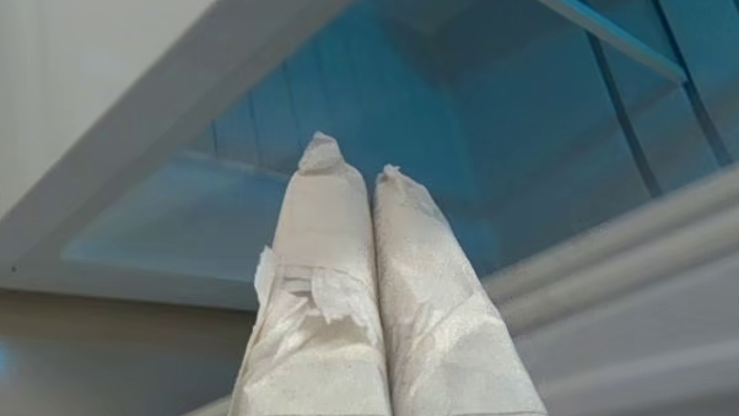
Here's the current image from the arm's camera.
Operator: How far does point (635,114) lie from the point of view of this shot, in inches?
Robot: 18.8 in.
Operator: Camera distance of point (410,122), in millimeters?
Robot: 526 mm.
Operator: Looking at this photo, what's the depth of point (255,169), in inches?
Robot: 15.9 in.
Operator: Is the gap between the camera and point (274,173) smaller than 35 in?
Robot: Yes.
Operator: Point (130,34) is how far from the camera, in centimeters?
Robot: 22.6 cm.
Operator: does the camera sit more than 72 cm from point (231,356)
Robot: No.
